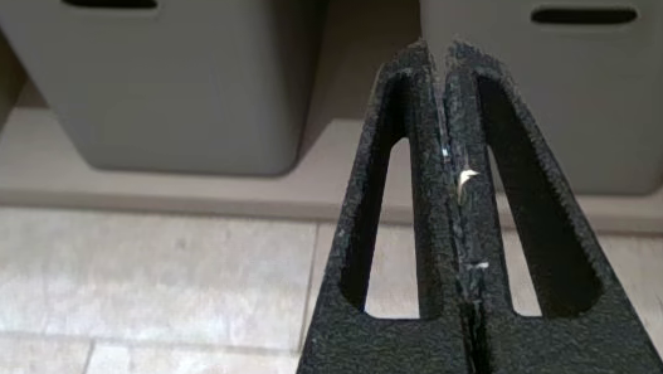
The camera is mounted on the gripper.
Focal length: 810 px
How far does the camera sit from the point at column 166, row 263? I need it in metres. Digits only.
0.839
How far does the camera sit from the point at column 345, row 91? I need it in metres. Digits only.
0.885
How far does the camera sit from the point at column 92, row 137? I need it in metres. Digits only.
0.810
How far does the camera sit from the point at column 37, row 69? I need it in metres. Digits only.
0.727
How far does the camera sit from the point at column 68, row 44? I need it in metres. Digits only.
0.691
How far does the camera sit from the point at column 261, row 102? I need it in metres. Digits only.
0.730
